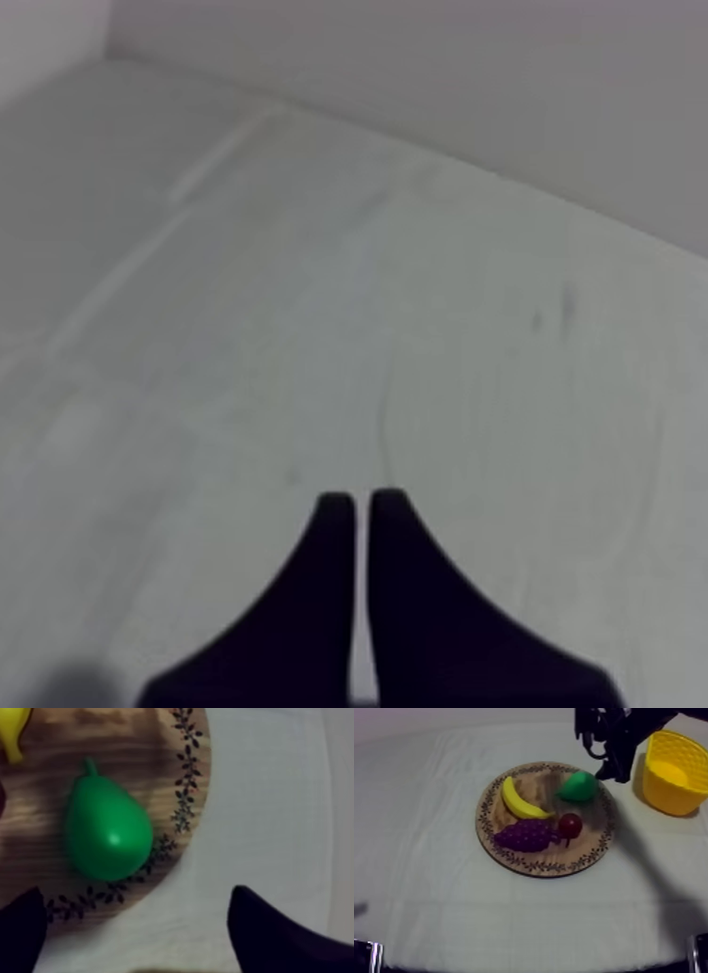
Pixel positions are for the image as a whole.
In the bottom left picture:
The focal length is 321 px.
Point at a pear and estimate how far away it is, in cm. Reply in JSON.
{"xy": [106, 831], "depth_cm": 19.8}
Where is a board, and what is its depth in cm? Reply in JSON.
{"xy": [190, 769], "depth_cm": 26.9}
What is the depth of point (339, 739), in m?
0.341
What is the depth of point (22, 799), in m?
0.228
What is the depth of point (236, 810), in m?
0.303
